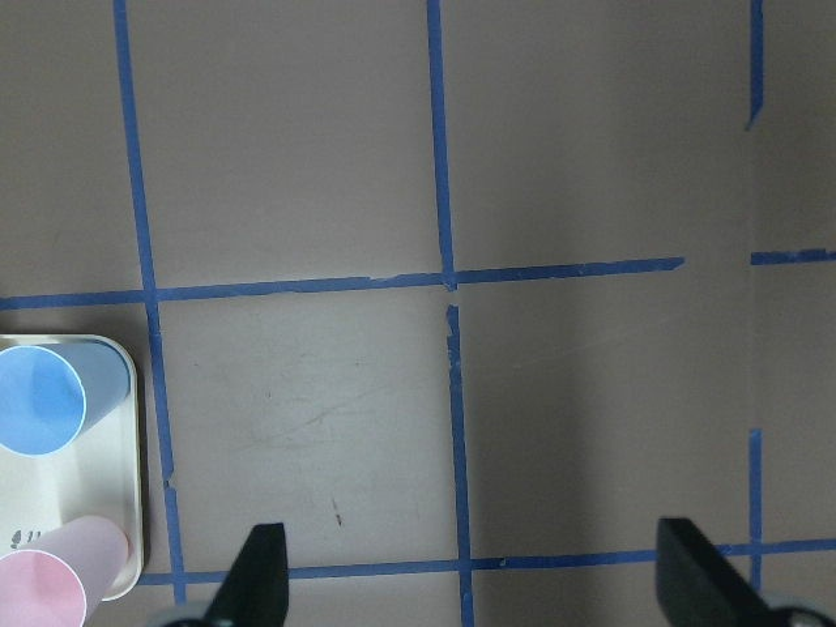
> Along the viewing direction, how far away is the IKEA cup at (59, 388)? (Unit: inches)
18.7
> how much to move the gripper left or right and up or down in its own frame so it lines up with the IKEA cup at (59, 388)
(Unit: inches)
left: 11.8, then down: 1.3
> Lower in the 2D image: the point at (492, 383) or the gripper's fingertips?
the gripper's fingertips
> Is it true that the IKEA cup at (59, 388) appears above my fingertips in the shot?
yes
